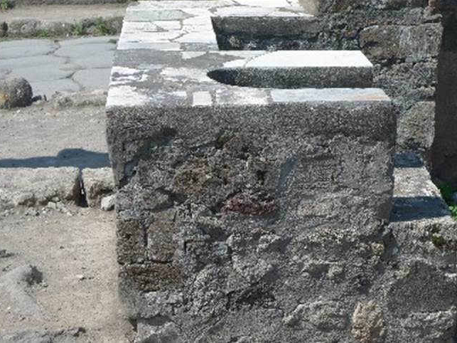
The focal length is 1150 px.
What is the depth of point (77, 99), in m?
7.254
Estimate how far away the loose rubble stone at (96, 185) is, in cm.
528.5
